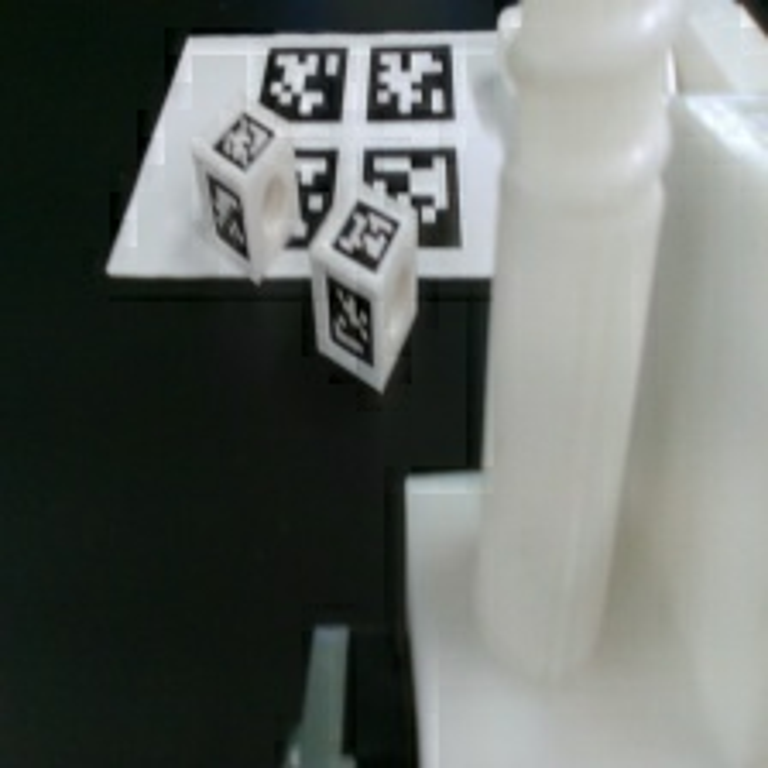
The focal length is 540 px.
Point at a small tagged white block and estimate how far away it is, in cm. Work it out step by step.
Location: (365, 255)
Opposite edges: (313, 289), (416, 289)
Span in pixels = 416 - 313 = 103 px
Real span ~ 4.1 cm
Distance from the camera = focal length * real span / span in pixels = 540 * 4.1 / 103 = 21.5 cm
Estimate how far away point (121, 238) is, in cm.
25.7
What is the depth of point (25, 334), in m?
0.232
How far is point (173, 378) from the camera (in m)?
0.218
